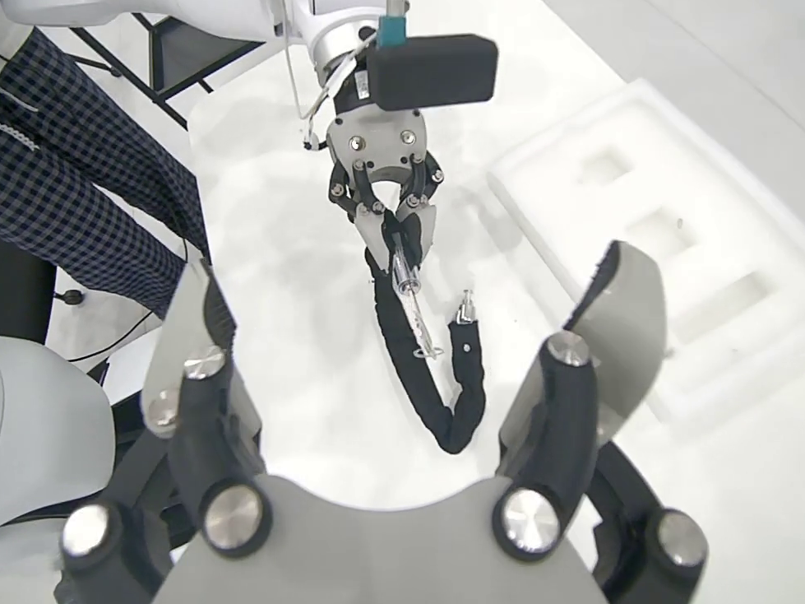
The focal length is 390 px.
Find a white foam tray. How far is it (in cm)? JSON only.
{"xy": [753, 291], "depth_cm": 34.0}
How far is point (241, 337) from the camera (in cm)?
50.3
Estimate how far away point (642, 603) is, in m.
0.057
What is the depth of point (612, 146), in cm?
42.6
